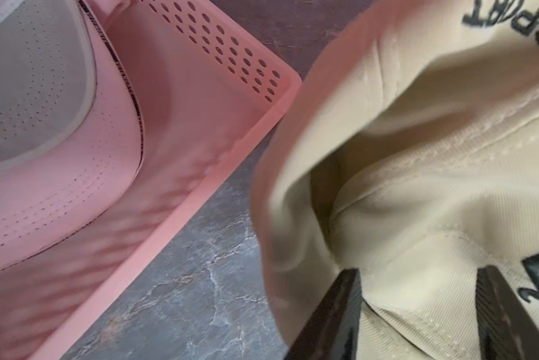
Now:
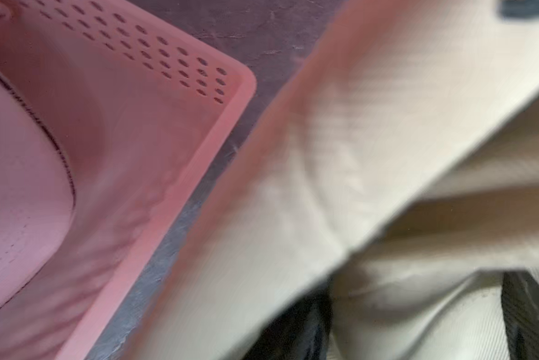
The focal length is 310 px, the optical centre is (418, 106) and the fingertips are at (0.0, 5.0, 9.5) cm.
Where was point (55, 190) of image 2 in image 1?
[129, 148]
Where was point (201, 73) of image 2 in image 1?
[259, 73]
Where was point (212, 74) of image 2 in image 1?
[268, 75]
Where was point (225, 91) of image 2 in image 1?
[275, 92]
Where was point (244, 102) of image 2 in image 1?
[289, 103]
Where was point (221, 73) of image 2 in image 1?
[275, 75]
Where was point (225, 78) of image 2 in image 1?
[278, 80]
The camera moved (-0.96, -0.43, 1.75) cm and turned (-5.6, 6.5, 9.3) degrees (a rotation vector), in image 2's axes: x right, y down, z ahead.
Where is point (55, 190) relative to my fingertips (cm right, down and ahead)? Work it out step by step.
Same point in image 1: (129, 148)
Lens distortion: small
Corrected for the turn = (129, 148) rotated by (5.6, -6.5, -9.3) degrees = (71, 175)
Disparity in x = 71 - 55 = 16 px
Pixels from centre = 71 - 418 = -347 px
Depth = (focal length × move right - pixels from centre × move ahead) / disparity = (310 × (-0.96) - (-347) × 1.75) / 16 = (-297.6 - (-607.25)) / 16 = 309.65 / 16 = 19.4 cm
Right of the camera ≈ -22.8 cm
Down from the camera ≈ 4.9 cm
From the fingertips = (right, down, depth) - fingertips = (-22.8, 4.9, 19.4) - (0.0, 5.0, 9.5) = (-22.8, -0.1, 9.9) cm
Would the fingertips close on that exact spot? no
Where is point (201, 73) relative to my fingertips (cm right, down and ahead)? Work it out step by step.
Same point in image 1: (259, 73)
Lens distortion: small
Corrected for the turn = (259, 73) rotated by (5.6, -6.5, -9.3) degrees = (203, 70)
Disparity in y = 70 - 73 = -3 px, too small to triangulate
Depth by eye ≈ 25.6 cm
Right of the camera ≈ -17.9 cm
Down from the camera ≈ -2.5 cm
From the fingertips = (right, down, depth) - fingertips = (-17.9, -2.5, 25.6) - (0.0, 5.0, 9.5) = (-17.9, -7.5, 16.1) cm
Would the fingertips close on that exact spot? no
